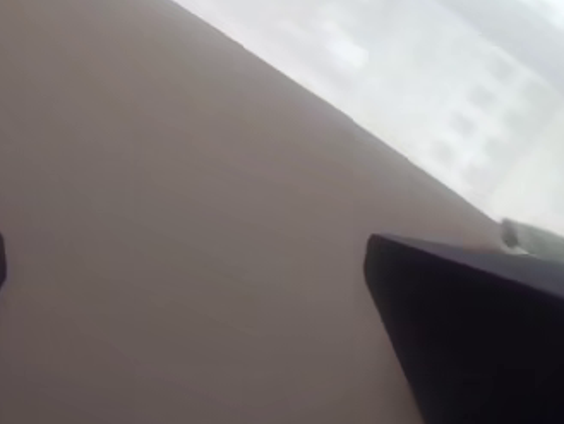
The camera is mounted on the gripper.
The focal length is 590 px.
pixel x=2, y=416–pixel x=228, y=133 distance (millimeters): 275
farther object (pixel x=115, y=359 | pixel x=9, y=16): pixel x=9, y=16
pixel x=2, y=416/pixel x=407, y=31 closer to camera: pixel x=2, y=416
